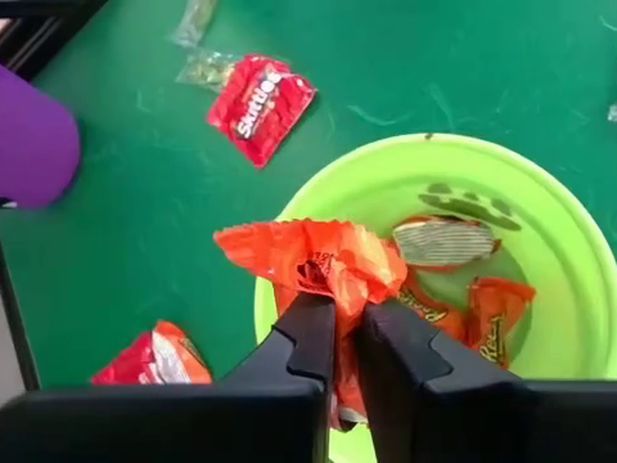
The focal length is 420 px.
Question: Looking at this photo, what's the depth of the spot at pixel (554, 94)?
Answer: 267 mm.

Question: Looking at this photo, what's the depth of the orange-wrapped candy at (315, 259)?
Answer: 100 mm.

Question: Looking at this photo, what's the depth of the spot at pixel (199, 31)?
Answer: 395 mm.

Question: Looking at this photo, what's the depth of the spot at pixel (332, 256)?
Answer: 100 mm.

